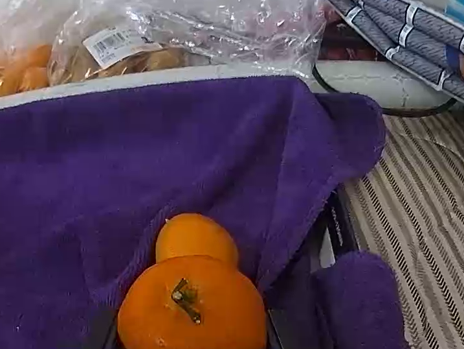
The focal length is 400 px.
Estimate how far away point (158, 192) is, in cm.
19.8
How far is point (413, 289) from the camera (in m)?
0.15
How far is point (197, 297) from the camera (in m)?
0.10
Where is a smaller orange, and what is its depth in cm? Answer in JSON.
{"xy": [196, 237], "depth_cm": 14.7}
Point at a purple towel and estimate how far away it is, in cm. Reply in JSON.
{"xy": [55, 192], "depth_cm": 21.5}
